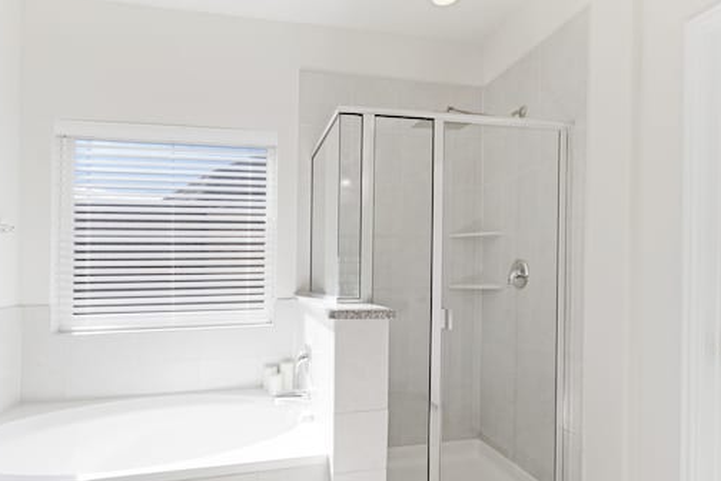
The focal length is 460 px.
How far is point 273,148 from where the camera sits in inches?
105

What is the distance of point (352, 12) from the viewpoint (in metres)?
2.59

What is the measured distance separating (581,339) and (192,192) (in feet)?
6.86

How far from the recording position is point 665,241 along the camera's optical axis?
5.57 ft

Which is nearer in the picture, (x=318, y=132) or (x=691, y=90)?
(x=691, y=90)

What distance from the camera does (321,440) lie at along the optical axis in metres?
1.78

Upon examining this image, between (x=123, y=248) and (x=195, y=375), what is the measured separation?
78cm

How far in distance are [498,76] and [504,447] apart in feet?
6.74

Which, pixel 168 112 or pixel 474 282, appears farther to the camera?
pixel 168 112

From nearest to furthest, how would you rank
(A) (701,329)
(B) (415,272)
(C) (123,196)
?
(A) (701,329)
(B) (415,272)
(C) (123,196)

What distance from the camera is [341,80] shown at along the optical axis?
9.03 feet

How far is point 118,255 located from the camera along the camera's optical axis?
243 cm

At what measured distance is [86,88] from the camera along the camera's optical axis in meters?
2.37

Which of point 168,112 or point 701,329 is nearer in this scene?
point 701,329

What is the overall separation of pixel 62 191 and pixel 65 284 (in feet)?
1.58

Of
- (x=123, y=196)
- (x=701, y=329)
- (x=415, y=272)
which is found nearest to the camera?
(x=701, y=329)

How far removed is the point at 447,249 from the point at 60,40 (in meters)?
2.19

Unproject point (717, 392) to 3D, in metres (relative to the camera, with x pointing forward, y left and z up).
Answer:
(1.55, -1.18, -0.51)

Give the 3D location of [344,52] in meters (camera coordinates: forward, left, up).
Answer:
(2.74, 0.10, 1.09)

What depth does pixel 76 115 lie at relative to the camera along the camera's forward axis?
2.35m

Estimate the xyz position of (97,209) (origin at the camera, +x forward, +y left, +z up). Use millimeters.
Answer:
(2415, 1388, 160)

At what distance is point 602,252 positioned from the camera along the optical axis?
1926 millimetres

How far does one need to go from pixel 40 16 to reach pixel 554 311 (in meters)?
2.91
